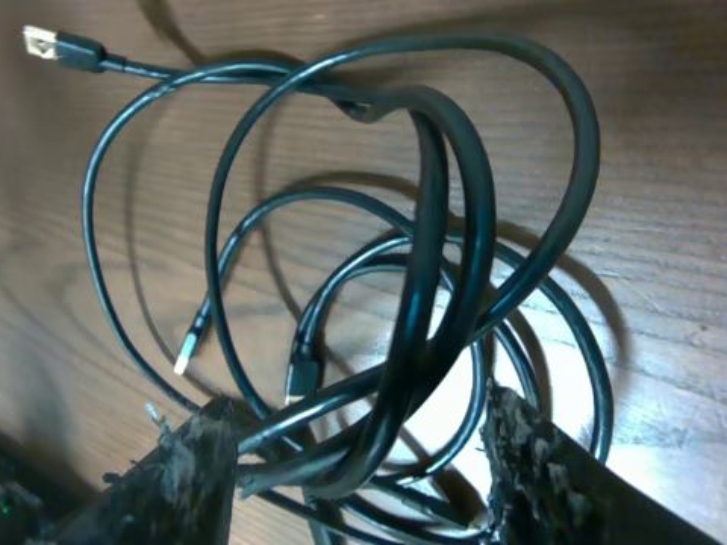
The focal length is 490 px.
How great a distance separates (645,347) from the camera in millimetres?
169

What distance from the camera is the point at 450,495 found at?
0.714ft

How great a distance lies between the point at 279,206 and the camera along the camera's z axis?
0.224 metres

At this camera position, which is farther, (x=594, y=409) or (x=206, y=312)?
(x=206, y=312)

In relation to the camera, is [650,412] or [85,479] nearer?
[650,412]

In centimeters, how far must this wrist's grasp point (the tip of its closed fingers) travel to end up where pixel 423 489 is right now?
14.7

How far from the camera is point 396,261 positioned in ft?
0.673

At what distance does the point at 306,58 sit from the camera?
20.9 cm

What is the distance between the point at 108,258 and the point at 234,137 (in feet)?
0.455

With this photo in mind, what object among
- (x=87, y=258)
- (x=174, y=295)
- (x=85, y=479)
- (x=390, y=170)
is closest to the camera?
(x=390, y=170)

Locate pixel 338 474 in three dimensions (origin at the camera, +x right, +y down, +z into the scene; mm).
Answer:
(-5, 43, 104)

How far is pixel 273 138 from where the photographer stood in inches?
8.88

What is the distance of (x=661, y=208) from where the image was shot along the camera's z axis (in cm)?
15.9

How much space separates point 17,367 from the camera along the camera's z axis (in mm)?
392

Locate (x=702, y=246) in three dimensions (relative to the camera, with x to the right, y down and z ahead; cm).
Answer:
(10.6, -0.8, 15.6)

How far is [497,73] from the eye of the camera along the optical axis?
0.573 ft

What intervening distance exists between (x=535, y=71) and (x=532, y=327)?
3.59 inches

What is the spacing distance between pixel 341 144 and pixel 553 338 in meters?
0.115

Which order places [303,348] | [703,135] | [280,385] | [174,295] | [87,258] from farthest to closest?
[87,258], [174,295], [280,385], [303,348], [703,135]

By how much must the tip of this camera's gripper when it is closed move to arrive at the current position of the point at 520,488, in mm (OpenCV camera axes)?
(29, 2, -12)

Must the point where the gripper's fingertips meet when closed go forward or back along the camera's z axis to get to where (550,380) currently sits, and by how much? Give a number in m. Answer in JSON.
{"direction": "forward", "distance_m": 0.092}

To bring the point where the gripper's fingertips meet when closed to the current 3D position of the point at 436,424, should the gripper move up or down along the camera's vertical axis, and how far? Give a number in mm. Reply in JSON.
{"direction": "down", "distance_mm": 31}

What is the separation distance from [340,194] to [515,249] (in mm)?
74

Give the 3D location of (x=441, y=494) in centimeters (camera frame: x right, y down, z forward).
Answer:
(3.5, 9.9, 22.0)

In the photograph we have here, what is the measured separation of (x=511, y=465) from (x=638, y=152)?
120 mm

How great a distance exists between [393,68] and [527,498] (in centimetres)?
16.2
